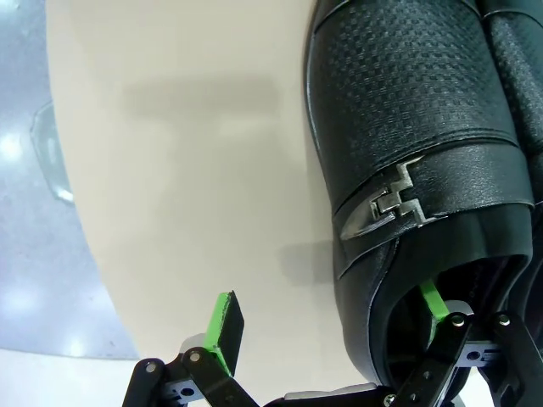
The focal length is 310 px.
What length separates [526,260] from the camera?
0.094m

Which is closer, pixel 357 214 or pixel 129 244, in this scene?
pixel 357 214

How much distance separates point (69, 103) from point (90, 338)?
160.2 centimetres

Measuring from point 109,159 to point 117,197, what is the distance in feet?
0.075

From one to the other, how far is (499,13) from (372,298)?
6.47 inches

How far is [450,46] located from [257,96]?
0.095 metres

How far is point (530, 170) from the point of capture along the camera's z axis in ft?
0.358

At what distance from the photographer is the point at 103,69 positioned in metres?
0.132

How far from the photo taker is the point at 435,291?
4.13 inches

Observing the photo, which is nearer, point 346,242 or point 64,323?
point 346,242

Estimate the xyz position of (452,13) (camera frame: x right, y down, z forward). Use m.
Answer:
(0.078, -0.091, 0.099)

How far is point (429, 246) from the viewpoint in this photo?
9.5cm

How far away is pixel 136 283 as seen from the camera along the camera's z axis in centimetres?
18.4

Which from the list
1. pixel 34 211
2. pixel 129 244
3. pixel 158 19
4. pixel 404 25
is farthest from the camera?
pixel 34 211

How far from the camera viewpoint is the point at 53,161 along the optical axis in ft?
1.947

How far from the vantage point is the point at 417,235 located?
3.86 inches

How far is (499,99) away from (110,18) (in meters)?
0.191

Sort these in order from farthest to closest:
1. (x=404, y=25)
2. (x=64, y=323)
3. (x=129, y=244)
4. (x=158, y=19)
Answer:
(x=64, y=323)
(x=129, y=244)
(x=158, y=19)
(x=404, y=25)

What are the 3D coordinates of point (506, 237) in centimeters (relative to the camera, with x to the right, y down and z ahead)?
(8.1, 0.7, 8.7)

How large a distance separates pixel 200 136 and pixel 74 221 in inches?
46.74

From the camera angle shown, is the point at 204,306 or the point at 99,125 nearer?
the point at 99,125

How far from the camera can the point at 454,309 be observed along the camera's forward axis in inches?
3.94

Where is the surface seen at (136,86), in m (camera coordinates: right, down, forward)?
(-0.074, -0.069, 0.138)
